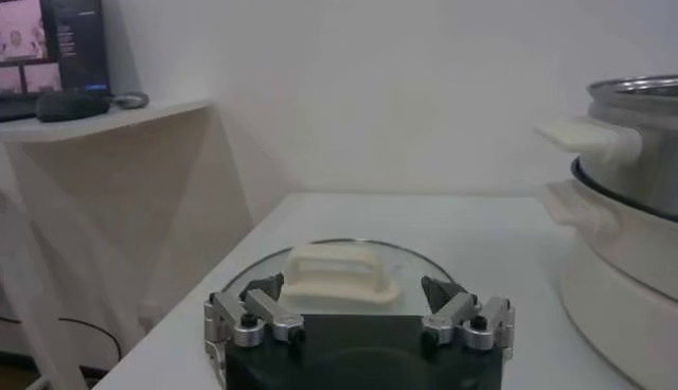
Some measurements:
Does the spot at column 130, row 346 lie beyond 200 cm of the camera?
nope
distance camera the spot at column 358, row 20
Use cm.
The estimated depth of the spot at column 358, row 20 from the camera is 60.0 cm.
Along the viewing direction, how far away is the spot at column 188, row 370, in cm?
The camera sees the spot at column 188, row 370 at a depth of 31.9 cm.
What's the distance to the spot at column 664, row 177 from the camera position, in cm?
By my estimate, the spot at column 664, row 177 is 21.6 cm from the camera.
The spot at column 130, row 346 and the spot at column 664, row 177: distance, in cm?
The actual distance between the spot at column 130, row 346 and the spot at column 664, row 177 is close to 126.4 cm.
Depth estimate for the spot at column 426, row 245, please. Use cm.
By my estimate, the spot at column 426, row 245 is 49.5 cm from the camera.
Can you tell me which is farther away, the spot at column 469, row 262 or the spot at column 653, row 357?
Between the spot at column 469, row 262 and the spot at column 653, row 357, the one lying at greater depth is the spot at column 469, row 262.
